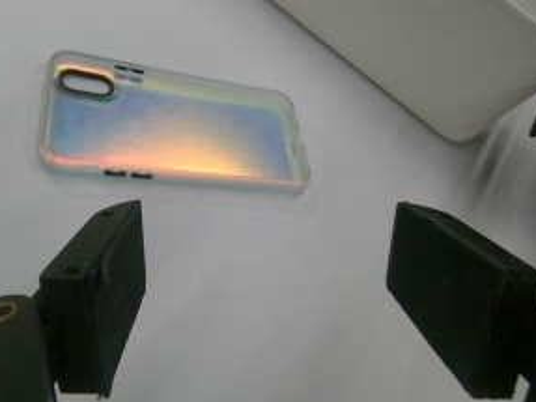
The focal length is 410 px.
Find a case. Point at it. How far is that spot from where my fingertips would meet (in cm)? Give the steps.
Where the fingertips would meet: pixel (262, 231), depth ≈ 11.2 cm
Case: pixel (172, 131), depth ≈ 23.2 cm
Ahead = object depth - fingertip depth = 23.2 - 11.2 = 12.0 cm
Right of the fingertips ≈ -4.0 cm
Down from the fingertips ≈ -5.5 cm
Total distance = √(ahead² + right² + down²) = √(12.0² + (-4.0)² + (-5.5)²) = 13.8 cm
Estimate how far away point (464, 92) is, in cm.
27.9
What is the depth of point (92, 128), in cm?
21.6
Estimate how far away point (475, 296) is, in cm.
7.7
